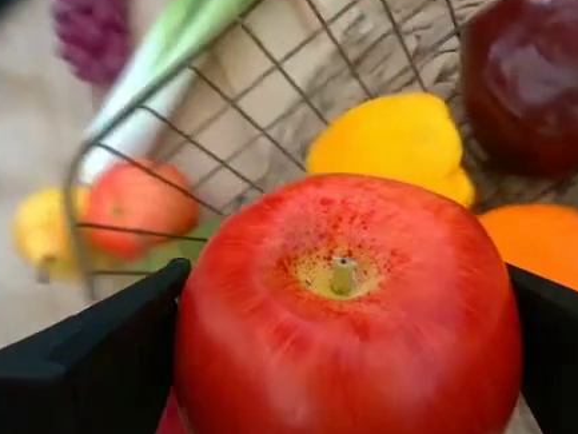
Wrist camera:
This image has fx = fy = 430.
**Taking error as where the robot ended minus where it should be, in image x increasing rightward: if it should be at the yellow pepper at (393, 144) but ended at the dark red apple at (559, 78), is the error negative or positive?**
positive

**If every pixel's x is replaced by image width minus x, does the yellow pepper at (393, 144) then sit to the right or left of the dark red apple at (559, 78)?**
right

